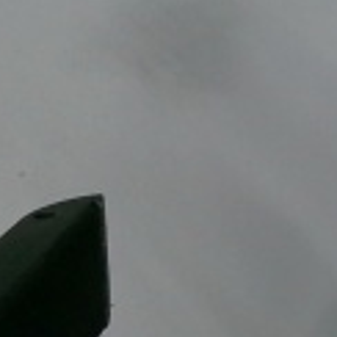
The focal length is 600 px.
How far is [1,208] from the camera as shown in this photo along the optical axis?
243 millimetres

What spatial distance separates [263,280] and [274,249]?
0.040ft

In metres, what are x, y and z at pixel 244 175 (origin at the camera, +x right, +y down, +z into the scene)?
(0.031, 0.003, 0.235)

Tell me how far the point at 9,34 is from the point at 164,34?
6.7 centimetres

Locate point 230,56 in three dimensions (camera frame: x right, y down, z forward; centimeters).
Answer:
(2.8, -4.8, 25.8)

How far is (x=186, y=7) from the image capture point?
0.893 feet

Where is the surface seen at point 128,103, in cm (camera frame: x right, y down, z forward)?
(-1.5, -2.7, 25.5)

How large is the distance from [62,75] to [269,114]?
0.291 feet

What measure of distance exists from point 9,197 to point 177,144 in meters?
0.067

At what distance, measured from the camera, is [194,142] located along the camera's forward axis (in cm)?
24.3

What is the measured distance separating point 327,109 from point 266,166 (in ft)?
0.120

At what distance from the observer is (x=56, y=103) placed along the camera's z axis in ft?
0.851

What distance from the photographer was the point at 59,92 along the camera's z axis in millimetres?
261

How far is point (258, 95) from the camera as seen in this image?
0.249 m

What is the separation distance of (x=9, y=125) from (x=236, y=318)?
121mm

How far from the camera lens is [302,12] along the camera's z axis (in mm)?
263

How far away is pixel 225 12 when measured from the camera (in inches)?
10.57

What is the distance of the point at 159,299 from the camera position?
21.9 centimetres
